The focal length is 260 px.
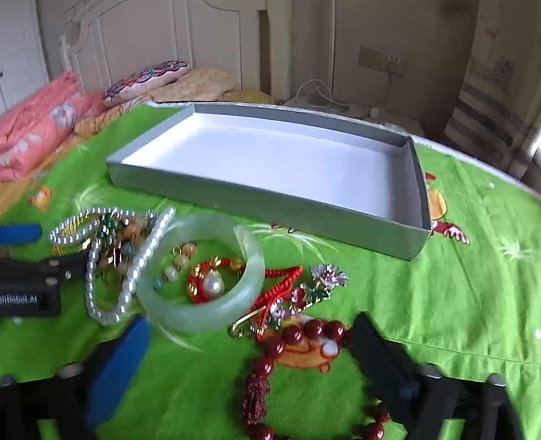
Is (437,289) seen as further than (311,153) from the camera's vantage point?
No

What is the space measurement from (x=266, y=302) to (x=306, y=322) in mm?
25

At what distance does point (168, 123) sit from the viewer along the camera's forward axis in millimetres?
302

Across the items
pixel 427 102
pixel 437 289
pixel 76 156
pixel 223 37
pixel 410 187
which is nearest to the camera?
pixel 437 289

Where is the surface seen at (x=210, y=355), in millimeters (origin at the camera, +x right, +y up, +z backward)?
(-31, -71, -123)

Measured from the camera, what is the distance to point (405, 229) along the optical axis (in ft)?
0.517

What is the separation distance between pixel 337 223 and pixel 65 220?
9.43 inches

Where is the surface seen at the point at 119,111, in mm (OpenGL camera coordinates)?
(-528, 404, -780)

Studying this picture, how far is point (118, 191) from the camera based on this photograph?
23.5 centimetres

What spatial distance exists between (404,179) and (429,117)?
0.854 metres

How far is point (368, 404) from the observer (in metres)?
0.103

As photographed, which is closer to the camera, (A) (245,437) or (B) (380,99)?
(A) (245,437)

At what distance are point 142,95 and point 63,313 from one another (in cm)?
88.2

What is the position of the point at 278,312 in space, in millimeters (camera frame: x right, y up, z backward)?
(5, -51, -139)

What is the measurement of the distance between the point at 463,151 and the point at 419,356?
69.5 cm

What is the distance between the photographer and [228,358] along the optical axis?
0.123 metres

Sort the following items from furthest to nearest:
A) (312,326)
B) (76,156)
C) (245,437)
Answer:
(76,156)
(312,326)
(245,437)

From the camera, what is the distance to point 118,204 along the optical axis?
0.219 meters

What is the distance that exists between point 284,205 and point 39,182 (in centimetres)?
34.3

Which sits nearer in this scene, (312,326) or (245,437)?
(245,437)

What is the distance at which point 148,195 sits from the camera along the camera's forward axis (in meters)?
0.228

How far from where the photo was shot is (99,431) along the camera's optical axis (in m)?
0.081

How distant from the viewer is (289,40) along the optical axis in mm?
834
